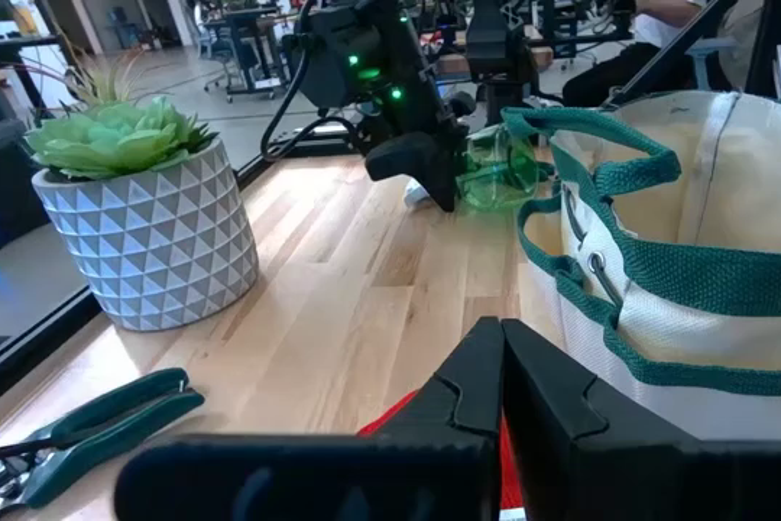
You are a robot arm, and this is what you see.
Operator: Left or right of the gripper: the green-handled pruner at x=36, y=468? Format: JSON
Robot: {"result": "left"}
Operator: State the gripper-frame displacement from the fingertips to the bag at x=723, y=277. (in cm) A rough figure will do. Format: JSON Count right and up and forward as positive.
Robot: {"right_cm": 7, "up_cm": 0, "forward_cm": 4}
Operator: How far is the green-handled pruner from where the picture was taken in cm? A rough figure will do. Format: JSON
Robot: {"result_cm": 27}
